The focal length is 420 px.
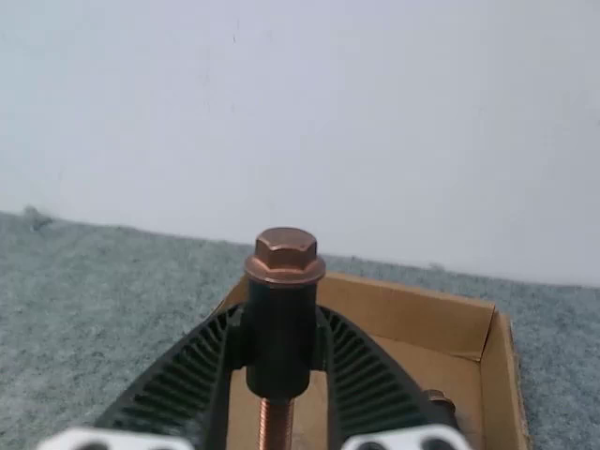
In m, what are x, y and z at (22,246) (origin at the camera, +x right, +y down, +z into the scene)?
(-0.279, 0.020, 0.411)

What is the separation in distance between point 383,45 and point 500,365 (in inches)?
8.34

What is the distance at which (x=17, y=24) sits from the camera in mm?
349

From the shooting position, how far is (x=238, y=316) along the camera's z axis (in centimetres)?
11.5

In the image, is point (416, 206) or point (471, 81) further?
point (416, 206)

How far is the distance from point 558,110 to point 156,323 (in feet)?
1.010

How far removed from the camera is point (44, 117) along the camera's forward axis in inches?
15.15

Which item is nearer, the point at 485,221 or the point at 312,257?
the point at 312,257

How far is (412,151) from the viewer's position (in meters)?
0.312

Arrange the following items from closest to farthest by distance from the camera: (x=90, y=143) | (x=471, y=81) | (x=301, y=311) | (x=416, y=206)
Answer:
(x=301, y=311) < (x=471, y=81) < (x=416, y=206) < (x=90, y=143)

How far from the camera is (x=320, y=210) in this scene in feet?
1.168

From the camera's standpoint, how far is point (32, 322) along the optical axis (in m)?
0.305

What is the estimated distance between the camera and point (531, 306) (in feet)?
1.038

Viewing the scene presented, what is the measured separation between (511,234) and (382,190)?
0.335 ft

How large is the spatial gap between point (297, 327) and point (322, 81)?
237 mm

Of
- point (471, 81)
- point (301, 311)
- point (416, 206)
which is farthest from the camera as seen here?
point (416, 206)

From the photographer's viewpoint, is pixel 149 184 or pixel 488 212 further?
pixel 149 184

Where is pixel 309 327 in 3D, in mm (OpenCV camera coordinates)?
(0, 28, 115)

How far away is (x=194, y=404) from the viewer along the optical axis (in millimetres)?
83

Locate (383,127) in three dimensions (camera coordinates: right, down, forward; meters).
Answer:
(0.055, -0.072, 0.310)

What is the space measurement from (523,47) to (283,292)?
24.6 centimetres

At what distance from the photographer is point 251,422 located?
22.9 centimetres

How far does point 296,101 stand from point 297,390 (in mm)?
245
